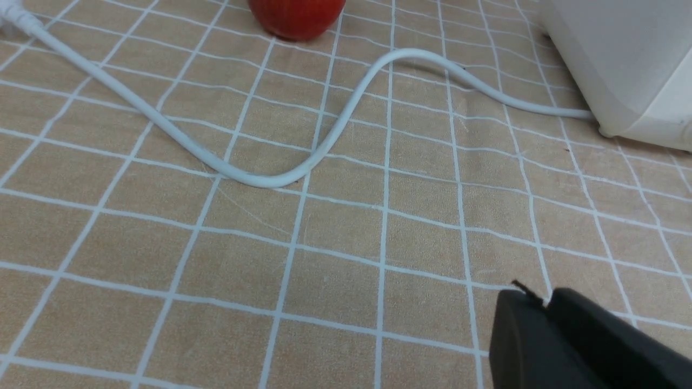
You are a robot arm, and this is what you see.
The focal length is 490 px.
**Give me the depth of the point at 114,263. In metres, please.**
0.209

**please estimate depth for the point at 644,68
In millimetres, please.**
353

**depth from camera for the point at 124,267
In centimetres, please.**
21.0

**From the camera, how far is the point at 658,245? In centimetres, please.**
34.2

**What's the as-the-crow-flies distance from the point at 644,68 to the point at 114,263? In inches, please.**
14.4

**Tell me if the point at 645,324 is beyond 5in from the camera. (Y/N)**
Y.

